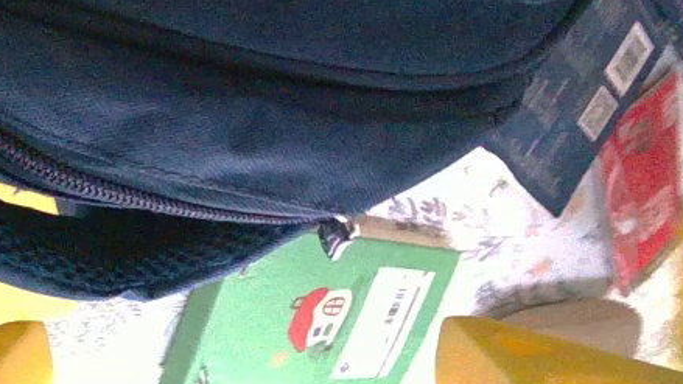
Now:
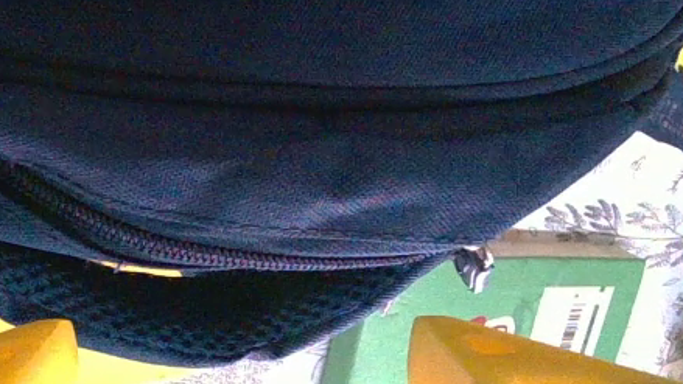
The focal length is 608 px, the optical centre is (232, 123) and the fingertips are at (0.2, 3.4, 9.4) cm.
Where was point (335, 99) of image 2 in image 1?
[250, 62]
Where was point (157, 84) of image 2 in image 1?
[90, 17]
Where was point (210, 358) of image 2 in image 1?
[89, 291]
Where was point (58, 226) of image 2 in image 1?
out of view
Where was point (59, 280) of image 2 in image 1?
out of view
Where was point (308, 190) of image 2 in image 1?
[213, 143]
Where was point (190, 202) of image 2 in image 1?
[102, 138]
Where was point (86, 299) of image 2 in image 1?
out of view
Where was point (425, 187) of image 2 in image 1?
[315, 157]
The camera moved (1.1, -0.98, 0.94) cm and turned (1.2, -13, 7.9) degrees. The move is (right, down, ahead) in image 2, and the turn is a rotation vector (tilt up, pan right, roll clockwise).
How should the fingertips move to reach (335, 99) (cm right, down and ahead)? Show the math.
Match in image 1: (250, 62)
Lens distortion: small
Without the rotation = (250, 62) rotated by (-1.2, 13, -7.9) degrees = (383, 61)
Parallax in x = 383 - 335 = 48 px
Pixels from centre = 383 - 232 = 151 px
Depth = (focal length * move right - pixels from centre * move ahead) / parallax = (608 * 1.1 - 151 * 0.94) / 48 = (668.8 - 141.94) / 48 = 526.86 / 48 = 11.0 cm
Right of the camera = (x - centre x) * depth / focal length = (335 - 232) * 11.0 / 608 = 1.9 cm
Down from the camera = (y - centre y) * depth / focal length = (99 - 123) * 11.0 / 608 = -0.4 cm
From the fingertips = (right, down, depth) - fingertips = (1.9, -0.4, 11.0) - (0.2, 3.4, 9.4) = (1.7, -3.8, 1.6) cm
Is that point where the fingertips would close? no
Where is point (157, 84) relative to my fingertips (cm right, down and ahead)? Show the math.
Match in image 1: (90, 17)
Lens distortion: small
Without the rotation = (90, 17) rotated by (-1.2, 13, -7.9) degrees = (218, 43)
Parallax in x = 218 - 157 = 61 px
Pixels from centre = 218 - 232 = -14 px
Depth = (focal length * move right - pixels from centre * move ahead) / parallax = (608 * 1.1 - (-14) * 0.94) / 61 = (668.8 - (-13.16)) / 61 = 681.96 / 61 = 11.2 cm
Right of the camera = (x - centre x) * depth / focal length = (157 - 232) * 11.2 / 608 = -1.4 cm
Down from the camera = (y - centre y) * depth / focal length = (84 - 123) * 11.2 / 608 = -0.7 cm
From the fingertips = (right, down, depth) - fingertips = (-1.4, -0.7, 11.2) - (0.2, 3.4, 9.4) = (-1.6, -4.1, 1.8) cm
Is that point where the fingertips would close? no
